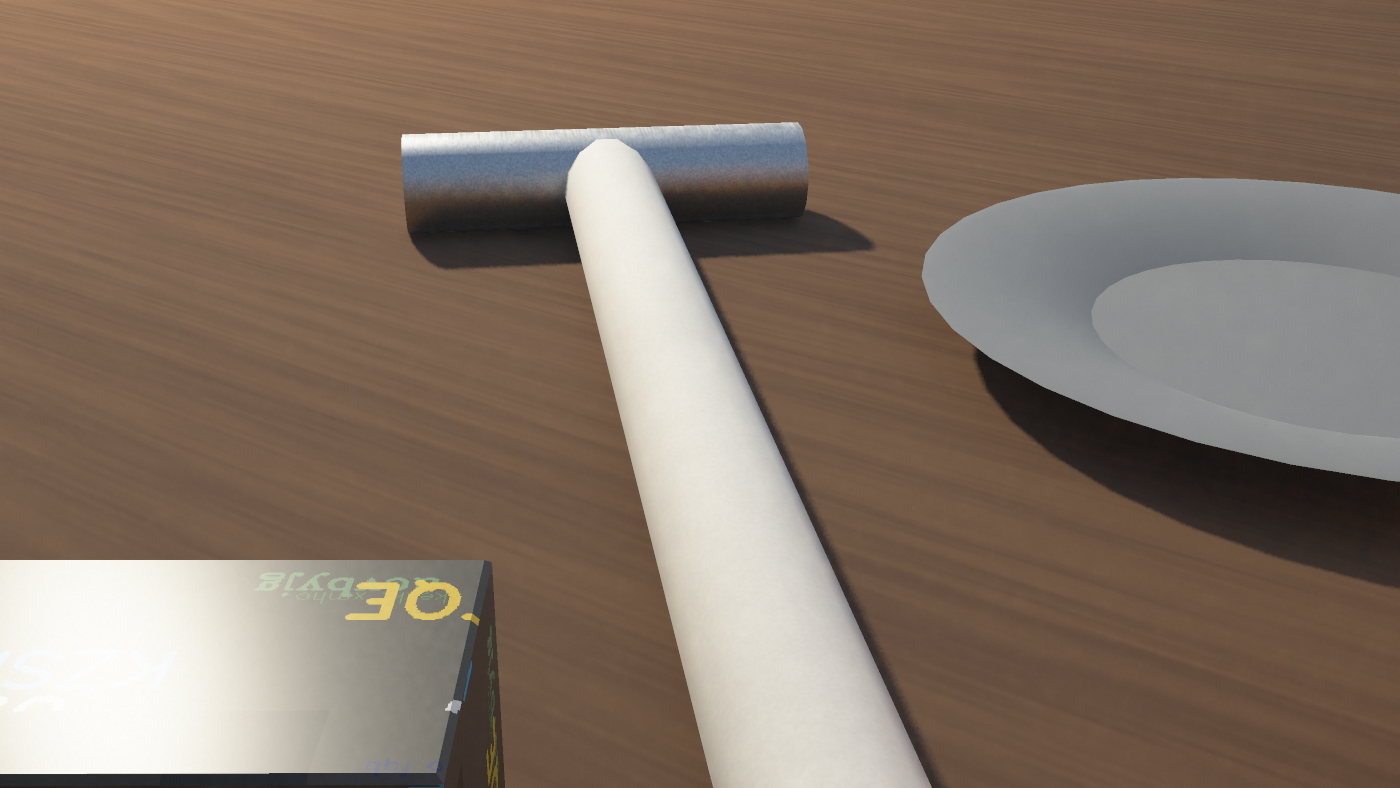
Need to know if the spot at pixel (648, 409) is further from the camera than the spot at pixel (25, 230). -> No.
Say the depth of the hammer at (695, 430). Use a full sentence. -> The range from the camera to the hammer at (695, 430) is 9.4 inches.
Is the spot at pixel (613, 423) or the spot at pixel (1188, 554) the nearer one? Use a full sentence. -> Out of the spot at pixel (613, 423) and the spot at pixel (1188, 554), closest to the camera is the spot at pixel (1188, 554).
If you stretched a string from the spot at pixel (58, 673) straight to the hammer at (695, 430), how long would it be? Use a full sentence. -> The spot at pixel (58, 673) and the hammer at (695, 430) sit about 4.3 inches from each other.
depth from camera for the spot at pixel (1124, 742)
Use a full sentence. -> The spot at pixel (1124, 742) lies at roughly 8.1 inches from the camera.
